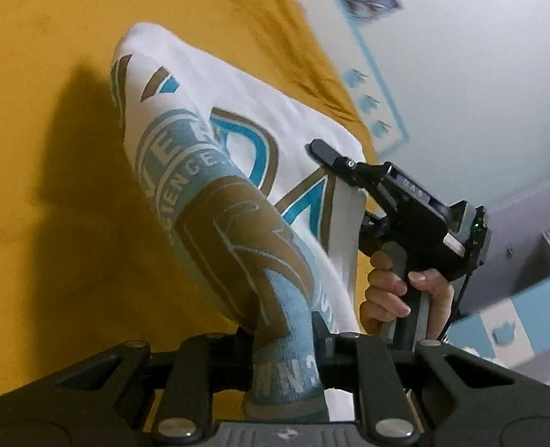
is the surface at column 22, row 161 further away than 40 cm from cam no
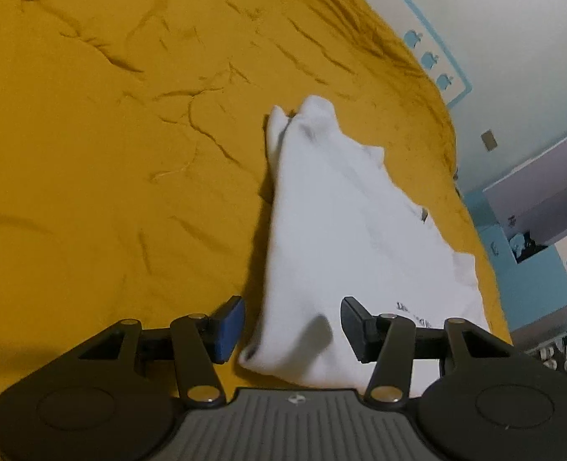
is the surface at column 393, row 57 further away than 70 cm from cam yes
